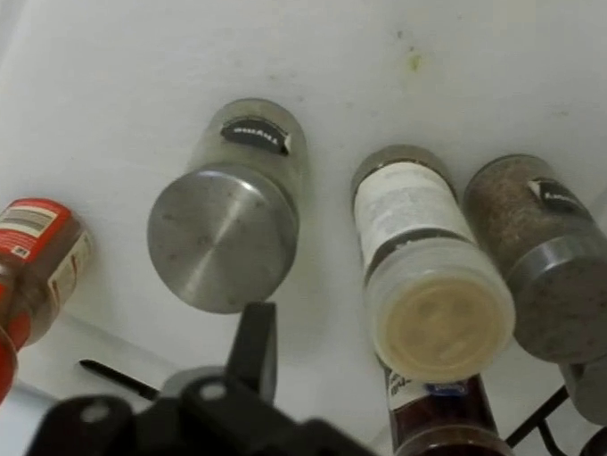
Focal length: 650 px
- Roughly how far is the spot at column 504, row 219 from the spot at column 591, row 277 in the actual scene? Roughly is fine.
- 4 centimeters
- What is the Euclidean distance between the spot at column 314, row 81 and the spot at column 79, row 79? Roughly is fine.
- 9 centimeters
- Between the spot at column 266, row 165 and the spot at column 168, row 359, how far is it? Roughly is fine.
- 16 centimeters
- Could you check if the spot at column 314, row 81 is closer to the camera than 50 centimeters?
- yes
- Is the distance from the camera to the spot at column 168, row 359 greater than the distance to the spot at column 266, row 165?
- yes
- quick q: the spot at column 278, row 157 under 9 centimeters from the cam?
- no
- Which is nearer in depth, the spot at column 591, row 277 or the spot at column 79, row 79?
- the spot at column 591, row 277
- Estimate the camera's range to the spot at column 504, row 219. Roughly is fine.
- 24 centimeters
